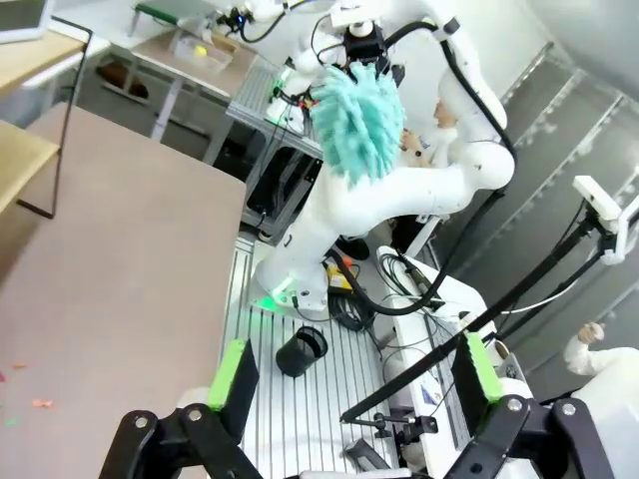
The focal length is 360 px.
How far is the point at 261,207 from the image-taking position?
2.04m

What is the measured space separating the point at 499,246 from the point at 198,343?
280.8cm

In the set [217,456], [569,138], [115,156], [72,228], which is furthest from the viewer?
[569,138]

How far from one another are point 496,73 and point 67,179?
3.66 m

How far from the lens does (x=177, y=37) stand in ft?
5.46

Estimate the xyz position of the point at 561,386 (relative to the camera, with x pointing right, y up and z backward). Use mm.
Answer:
(1559, -853, -1937)

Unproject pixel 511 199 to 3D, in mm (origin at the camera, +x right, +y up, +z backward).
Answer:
(1622, 520, -2855)

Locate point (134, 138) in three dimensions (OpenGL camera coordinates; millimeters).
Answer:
(-531, 331, -861)

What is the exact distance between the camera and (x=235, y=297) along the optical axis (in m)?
0.78

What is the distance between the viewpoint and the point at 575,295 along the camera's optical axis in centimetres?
209.0

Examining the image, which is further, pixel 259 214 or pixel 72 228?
pixel 259 214

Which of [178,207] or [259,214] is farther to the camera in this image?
[259,214]

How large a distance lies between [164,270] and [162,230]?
0.381 ft

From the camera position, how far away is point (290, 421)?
0.64m

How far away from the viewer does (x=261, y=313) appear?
77.6 cm

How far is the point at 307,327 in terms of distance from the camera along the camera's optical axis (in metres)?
0.69

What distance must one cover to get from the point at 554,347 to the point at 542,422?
2574mm

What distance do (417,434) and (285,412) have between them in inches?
10.78

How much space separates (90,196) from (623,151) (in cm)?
306.8

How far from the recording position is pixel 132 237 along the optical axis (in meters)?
0.66

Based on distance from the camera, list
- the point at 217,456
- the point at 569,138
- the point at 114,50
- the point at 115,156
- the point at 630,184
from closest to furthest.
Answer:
the point at 217,456 < the point at 115,156 < the point at 114,50 < the point at 630,184 < the point at 569,138

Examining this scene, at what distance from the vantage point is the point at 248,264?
881 mm

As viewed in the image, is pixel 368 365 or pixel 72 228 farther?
pixel 368 365
